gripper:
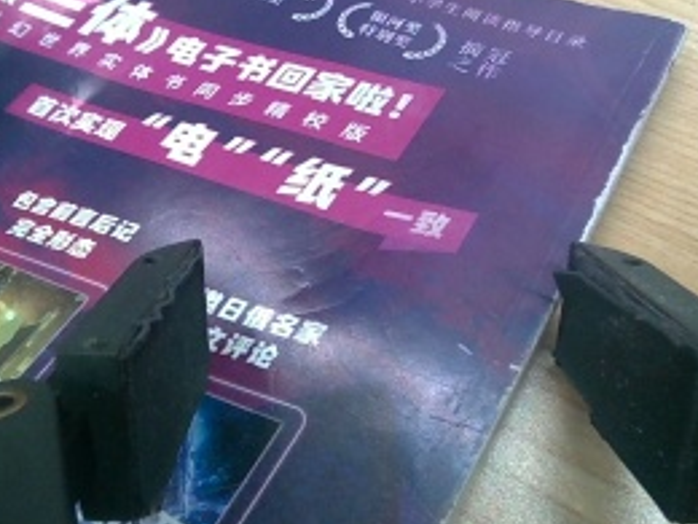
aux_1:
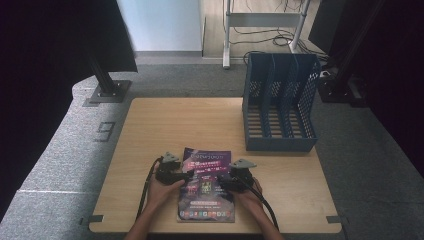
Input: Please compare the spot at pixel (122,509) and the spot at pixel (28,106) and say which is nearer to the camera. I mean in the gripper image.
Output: The spot at pixel (122,509)
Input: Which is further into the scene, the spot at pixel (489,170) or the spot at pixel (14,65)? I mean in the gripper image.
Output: The spot at pixel (14,65)
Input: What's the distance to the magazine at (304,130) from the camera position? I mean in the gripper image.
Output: 13.0 cm
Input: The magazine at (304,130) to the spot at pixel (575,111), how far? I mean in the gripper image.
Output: 5.8 cm
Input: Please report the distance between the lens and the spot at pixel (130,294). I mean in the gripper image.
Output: 7.3 cm
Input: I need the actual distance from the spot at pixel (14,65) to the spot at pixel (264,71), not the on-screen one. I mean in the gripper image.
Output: 6.5 cm
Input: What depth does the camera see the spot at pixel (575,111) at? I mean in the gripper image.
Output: 12.4 cm
